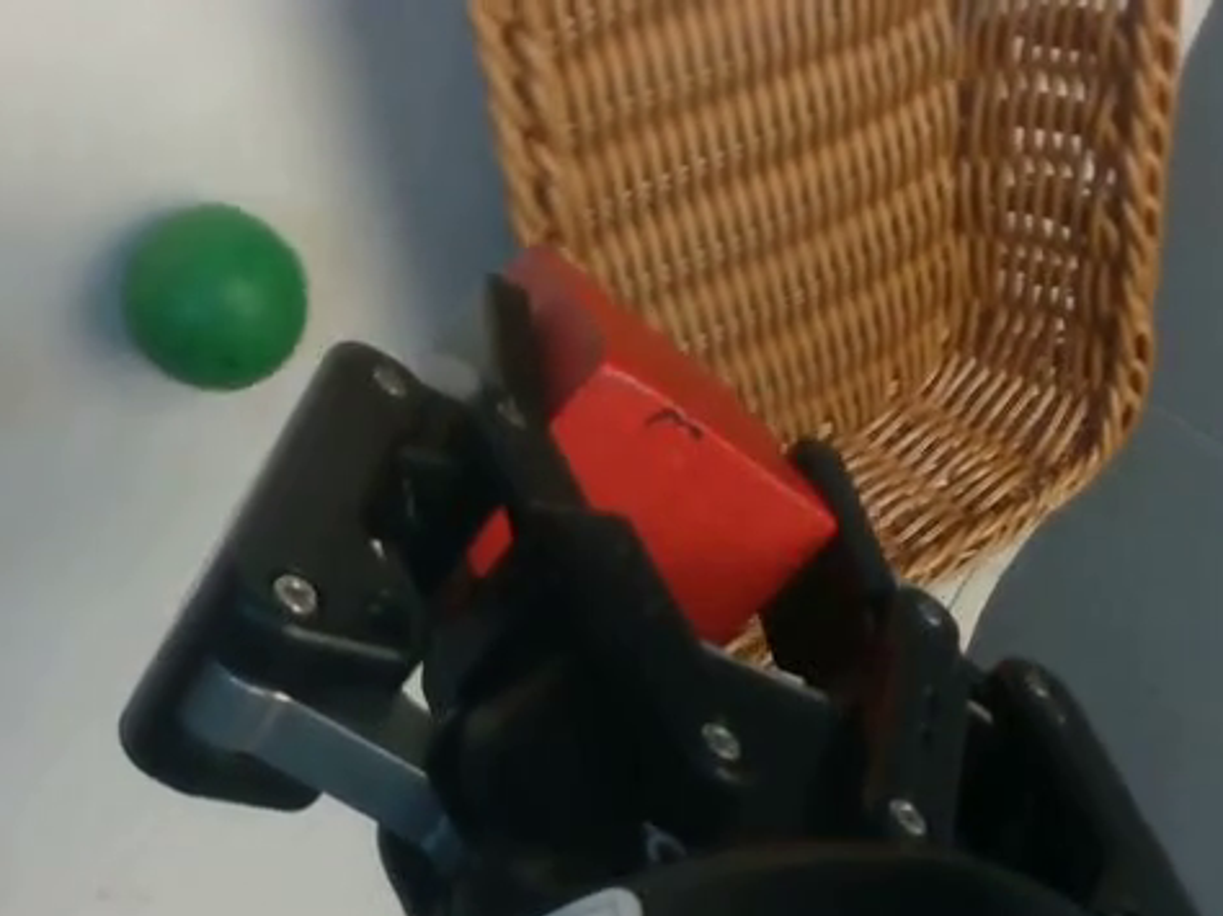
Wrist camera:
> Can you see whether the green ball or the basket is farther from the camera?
basket
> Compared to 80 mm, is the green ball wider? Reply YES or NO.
NO
